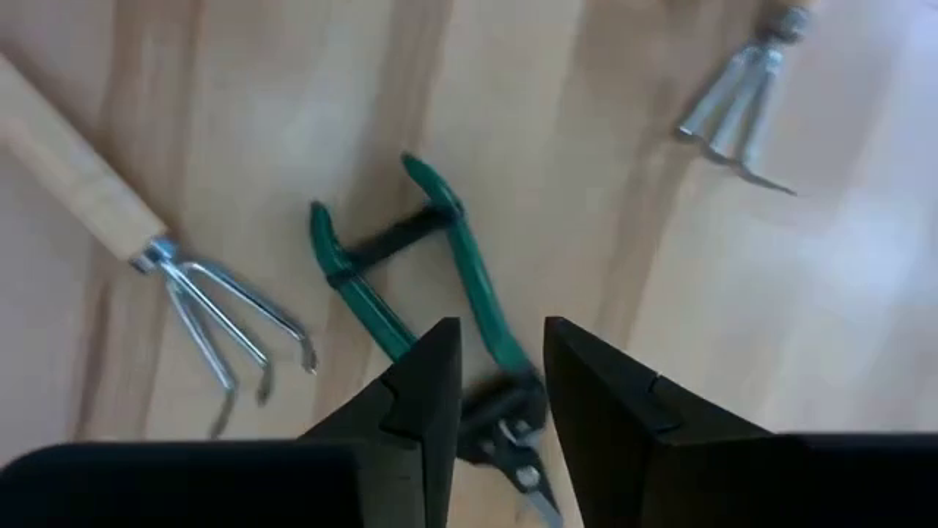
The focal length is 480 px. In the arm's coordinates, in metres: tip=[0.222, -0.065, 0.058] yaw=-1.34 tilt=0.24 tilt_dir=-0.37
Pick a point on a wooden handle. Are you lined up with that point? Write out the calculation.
Wooden handle: pixel (50, 147)
Spot straight below the gripper: (472, 285)
Offset right in the image: about -0.128 m
Offset up in the image: about 0.046 m
Image right, in the arm's axes = (cos(yaw), sin(yaw)) = (cos(-1.34), sin(-1.34)) = (0.229, -0.973)
Image up, in the arm's axes = (-sin(yaw), cos(yaw)) = (0.973, 0.229)
Move = offset right * image right + offset up * image up = -0.128 * (0.229, -0.973) + 0.046 * (0.973, 0.229) = (0.015, 0.135) m
Target = tip + move = (0.222, -0.065) + (0.015, 0.135) = (0.237, 0.070) m
Length of the move = sqrt(0.015^2 + 0.135^2) = 0.136 m
Lined up (within 0.02 m)? 0.136 >= 0.02, so no
